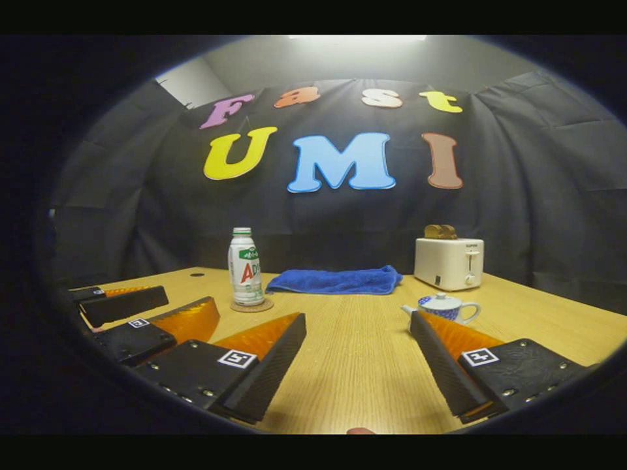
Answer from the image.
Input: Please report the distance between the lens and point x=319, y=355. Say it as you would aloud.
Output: twenty-two centimetres
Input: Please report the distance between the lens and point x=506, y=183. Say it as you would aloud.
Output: fifty-one centimetres
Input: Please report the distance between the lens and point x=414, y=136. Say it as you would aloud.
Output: sixty-seven centimetres
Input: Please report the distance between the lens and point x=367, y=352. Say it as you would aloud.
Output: twenty-two centimetres
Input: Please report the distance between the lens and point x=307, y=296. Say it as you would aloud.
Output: forty-nine centimetres
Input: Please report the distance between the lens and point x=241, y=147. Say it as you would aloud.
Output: eighty-one centimetres
